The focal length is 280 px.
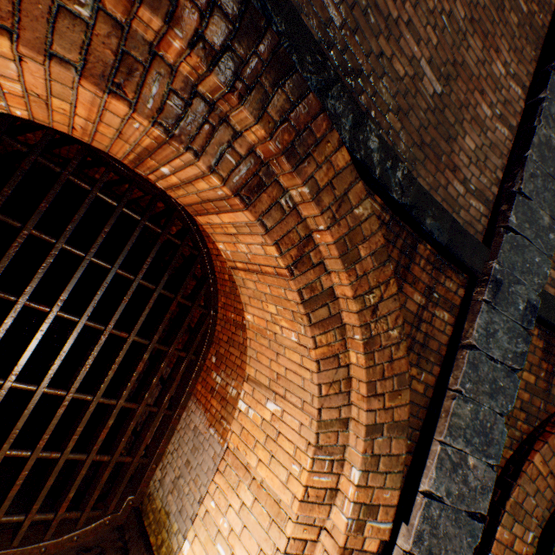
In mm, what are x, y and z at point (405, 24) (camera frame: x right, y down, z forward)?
(965, -1907, 2094)

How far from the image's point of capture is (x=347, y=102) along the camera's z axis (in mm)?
1674

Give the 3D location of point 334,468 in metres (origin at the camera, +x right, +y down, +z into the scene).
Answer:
(0.39, 1.32, 1.91)

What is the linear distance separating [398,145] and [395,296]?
1164mm

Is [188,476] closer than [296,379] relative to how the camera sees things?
No

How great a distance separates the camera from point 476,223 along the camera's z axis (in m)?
2.59

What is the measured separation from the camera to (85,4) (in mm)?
961

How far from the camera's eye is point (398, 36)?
206 cm

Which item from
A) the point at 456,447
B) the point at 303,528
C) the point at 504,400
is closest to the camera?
the point at 303,528

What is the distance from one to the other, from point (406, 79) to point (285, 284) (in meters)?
1.86

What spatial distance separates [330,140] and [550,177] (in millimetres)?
2612

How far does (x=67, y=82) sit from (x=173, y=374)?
397cm

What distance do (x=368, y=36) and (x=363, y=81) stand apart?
0.29m

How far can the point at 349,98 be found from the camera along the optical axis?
168 centimetres

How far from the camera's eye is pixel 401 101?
2.12m

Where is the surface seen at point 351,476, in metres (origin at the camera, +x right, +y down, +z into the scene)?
(0.50, 1.34, 1.87)

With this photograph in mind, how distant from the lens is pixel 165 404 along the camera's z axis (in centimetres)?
407

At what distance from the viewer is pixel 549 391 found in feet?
8.87

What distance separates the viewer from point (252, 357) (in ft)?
7.97

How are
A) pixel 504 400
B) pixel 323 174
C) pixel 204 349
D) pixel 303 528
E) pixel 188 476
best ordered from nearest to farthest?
pixel 323 174, pixel 303 528, pixel 504 400, pixel 188 476, pixel 204 349

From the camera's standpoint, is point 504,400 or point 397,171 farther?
point 504,400

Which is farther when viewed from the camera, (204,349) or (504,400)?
(204,349)

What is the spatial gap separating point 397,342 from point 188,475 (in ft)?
10.8
